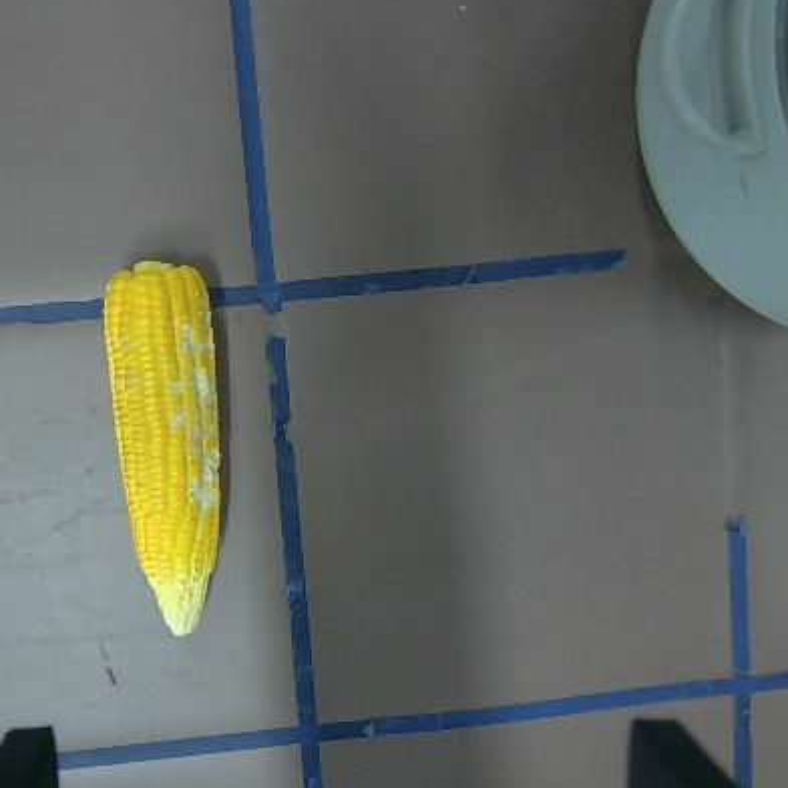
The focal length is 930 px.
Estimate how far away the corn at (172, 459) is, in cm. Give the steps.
Real span ≈ 18.7 cm
Opposite edges: (151, 261), (190, 629)
Span in pixels = √((190 - 151)² + (629 - 261)²) = 370 px
Depth = focal length × real span / span in pixels = 930 × 18.7 / 370 = 47.0 cm
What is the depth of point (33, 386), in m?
0.483
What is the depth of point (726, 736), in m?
0.520
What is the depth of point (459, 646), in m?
0.509
